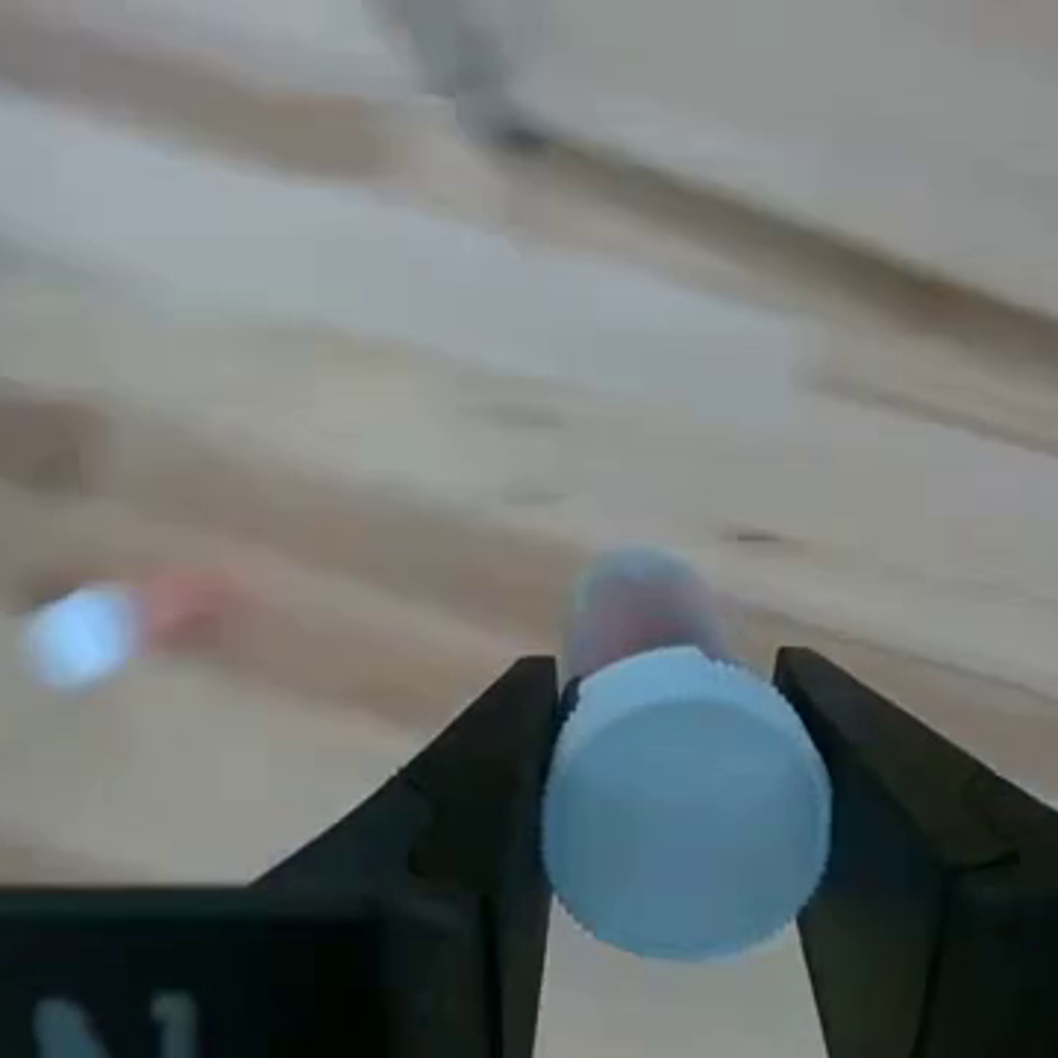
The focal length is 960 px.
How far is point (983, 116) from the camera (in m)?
0.27
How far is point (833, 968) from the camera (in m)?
0.08
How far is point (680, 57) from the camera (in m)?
0.30
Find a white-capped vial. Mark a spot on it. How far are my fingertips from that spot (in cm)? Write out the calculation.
Where the fingertips would meet: pixel (653, 697), depth: about 10.9 cm
White-capped vial: pixel (683, 794), depth: about 7.6 cm
Ahead = object depth - fingertip depth = 7.6 - 10.9 = -3.3 cm
Right of the fingertips: about -0.1 cm
Down from the fingertips: about 0.2 cm
Straight-line distance = sqrt(ahead^2 + right^2 + down^2) = sqrt((-3.3)^2 + (-0.1)^2 + 0.2^2) = 3.3 cm
